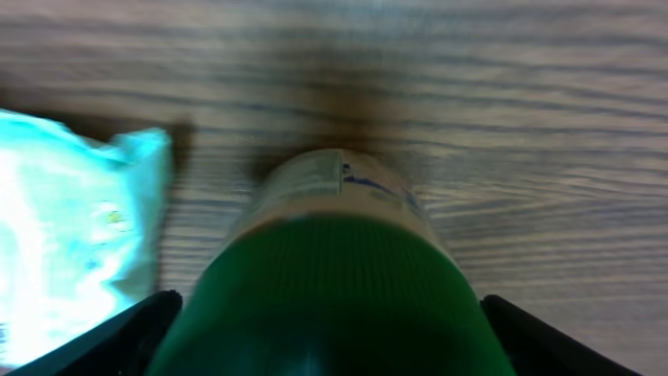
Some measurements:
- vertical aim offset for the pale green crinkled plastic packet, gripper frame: Up by 3.0 centimetres.
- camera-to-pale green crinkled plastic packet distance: 10.0 centimetres.
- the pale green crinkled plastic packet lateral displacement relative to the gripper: Left by 7.3 centimetres.
